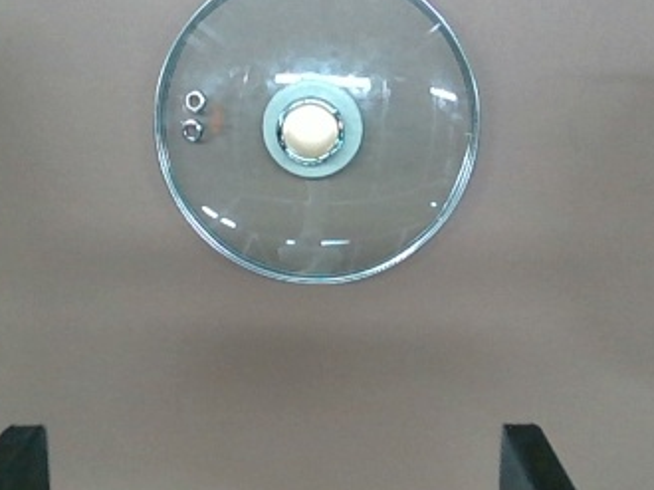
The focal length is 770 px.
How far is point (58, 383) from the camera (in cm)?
59.4
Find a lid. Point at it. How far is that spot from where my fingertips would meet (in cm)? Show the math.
Where the fingertips would meet: pixel (277, 442), depth ≈ 16.4 cm
Lid: pixel (316, 94), depth ≈ 54.4 cm
Ahead = object depth - fingertip depth = 54.4 - 16.4 = 38.0 cm
Right of the fingertips ≈ 0.4 cm
Down from the fingertips ≈ -10.3 cm
Distance = sqrt(ahead^2 + right^2 + down^2) = sqrt(38.0^2 + 0.4^2 + (-10.3)^2) = 39.4 cm
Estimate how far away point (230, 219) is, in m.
0.579
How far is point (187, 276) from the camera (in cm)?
58.4
